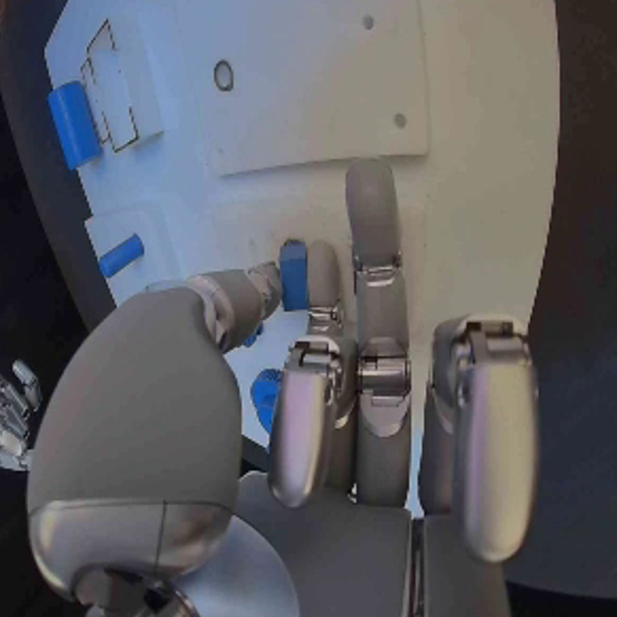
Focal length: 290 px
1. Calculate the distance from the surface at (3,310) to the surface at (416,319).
Roughly 103.6 cm in a straight line.
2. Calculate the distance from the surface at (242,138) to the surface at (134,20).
Roughly 10.2 cm in a straight line.
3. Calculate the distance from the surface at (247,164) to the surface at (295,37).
Roughly 5.5 cm in a straight line.
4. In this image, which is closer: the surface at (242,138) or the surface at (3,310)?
The surface at (242,138) is the nearer one.
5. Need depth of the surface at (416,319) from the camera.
Roughly 13.9 cm from the viewpoint.
